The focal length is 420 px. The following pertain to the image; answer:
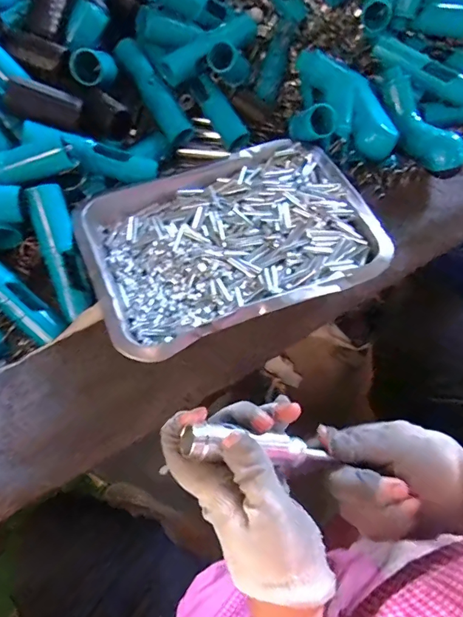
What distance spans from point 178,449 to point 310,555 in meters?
0.094

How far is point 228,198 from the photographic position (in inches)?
16.14

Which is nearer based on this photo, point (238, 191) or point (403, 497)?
point (403, 497)

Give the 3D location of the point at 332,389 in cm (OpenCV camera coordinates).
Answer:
(23.6, 19.0, 98.7)

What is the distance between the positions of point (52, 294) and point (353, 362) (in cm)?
75.3

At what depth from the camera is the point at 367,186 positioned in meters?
0.423

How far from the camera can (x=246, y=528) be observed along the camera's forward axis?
230 millimetres

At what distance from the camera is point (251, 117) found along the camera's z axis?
19.06 inches

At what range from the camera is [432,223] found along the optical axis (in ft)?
1.420

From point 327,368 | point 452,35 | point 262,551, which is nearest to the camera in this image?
point 262,551

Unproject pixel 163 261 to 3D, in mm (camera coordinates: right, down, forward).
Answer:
(-62, -43, 383)

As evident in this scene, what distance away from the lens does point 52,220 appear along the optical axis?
1.193 ft

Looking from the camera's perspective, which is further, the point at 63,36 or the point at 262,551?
the point at 63,36

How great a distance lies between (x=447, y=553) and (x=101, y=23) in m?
0.551

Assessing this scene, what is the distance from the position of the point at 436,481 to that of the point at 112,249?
12.49 inches

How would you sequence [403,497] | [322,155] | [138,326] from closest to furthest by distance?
[403,497] → [138,326] → [322,155]

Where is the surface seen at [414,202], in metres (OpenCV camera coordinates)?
(0.185, -0.108, 0.427)

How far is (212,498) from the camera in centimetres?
24.6

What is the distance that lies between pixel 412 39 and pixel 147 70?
12.48 inches

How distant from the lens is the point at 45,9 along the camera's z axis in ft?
1.350

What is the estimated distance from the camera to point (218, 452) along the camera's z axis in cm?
25.3

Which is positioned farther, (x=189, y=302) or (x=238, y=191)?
(x=238, y=191)

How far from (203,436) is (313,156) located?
30.5 cm
